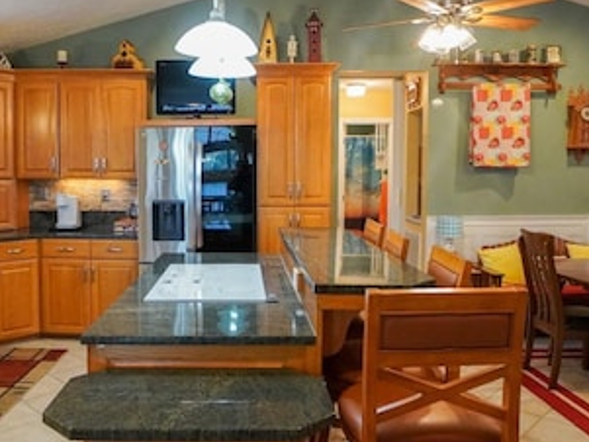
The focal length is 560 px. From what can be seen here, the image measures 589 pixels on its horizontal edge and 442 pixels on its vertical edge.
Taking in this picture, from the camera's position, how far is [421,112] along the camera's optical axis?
4.93 meters

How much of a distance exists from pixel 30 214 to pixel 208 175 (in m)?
1.69

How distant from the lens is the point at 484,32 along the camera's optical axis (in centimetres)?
490

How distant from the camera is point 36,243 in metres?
4.17

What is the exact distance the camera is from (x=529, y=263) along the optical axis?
150 inches

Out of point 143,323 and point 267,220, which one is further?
point 267,220

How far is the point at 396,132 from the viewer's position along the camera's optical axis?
215 inches

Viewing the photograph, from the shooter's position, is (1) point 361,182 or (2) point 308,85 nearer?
(2) point 308,85

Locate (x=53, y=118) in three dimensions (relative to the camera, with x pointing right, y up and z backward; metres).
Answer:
(-1.94, 0.83, -4.32)

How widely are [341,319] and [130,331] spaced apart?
0.72 metres

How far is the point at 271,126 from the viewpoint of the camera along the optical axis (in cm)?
432

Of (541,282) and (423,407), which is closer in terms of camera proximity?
(423,407)

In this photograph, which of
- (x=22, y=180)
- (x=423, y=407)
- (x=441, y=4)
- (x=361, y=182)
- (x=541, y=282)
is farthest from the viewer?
(x=361, y=182)

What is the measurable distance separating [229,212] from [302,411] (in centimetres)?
299

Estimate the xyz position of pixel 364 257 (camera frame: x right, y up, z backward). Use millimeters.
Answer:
(268, -139, -2259)

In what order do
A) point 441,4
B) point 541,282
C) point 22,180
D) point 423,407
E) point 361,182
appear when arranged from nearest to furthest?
point 423,407 → point 441,4 → point 541,282 → point 22,180 → point 361,182

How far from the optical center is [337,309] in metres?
1.65

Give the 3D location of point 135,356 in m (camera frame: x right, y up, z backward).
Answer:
(-0.45, -0.38, -1.57)

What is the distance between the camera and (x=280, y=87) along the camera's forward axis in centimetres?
432

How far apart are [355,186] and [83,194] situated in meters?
3.75

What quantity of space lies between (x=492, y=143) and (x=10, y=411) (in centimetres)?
410

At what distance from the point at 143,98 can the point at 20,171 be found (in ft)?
3.79

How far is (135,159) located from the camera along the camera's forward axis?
4.30 meters
